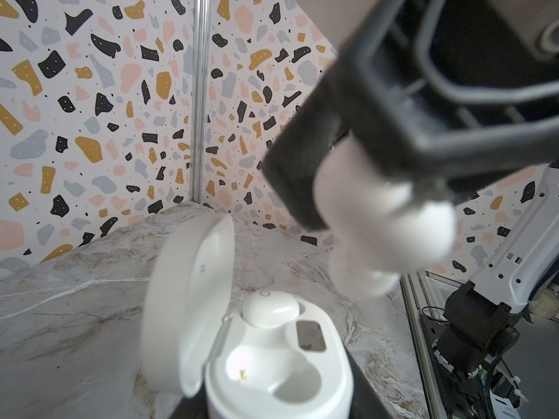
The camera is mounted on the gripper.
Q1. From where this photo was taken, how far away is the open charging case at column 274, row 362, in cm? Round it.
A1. Depth: 7cm.

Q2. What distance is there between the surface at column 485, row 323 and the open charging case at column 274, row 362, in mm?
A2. About 432mm.

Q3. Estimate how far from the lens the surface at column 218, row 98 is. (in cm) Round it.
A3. The camera is 76cm from the surface at column 218, row 98.

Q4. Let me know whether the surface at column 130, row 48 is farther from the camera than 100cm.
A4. No

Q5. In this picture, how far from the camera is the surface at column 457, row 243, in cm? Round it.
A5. It's about 66cm away.

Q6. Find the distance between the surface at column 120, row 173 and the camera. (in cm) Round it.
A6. I'd say 58cm.

